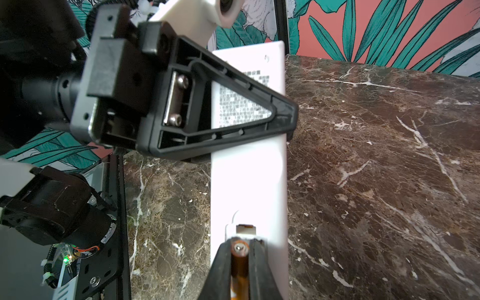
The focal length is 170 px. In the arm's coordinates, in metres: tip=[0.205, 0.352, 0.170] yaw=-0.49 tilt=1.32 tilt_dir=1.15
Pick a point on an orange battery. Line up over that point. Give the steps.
Orange battery: pixel (239, 270)
Going straight down, the gripper lands at: (236, 251)
Offset right in the picture ~ 0.003 m
Offset up in the picture ~ -0.011 m
Picture right, in the arm's axes = (cos(yaw), sin(yaw)) = (cos(-0.49), sin(-0.49)) = (0.882, -0.471)
Picture up, in the arm's axes = (-sin(yaw), cos(yaw)) = (0.471, 0.882)
Move = offset right * picture right + offset up * picture up = 0.003 * (0.882, -0.471) + (-0.011) * (0.471, 0.882) = (-0.003, -0.011) m
Goal = tip + move = (0.205, 0.352) + (-0.003, -0.011) = (0.202, 0.341) m
Distance to move = sqrt((-0.003)**2 + (-0.011)**2) = 0.011 m
Lined up before moving (within 0.02 m)? 0.011 < 0.02, so yes
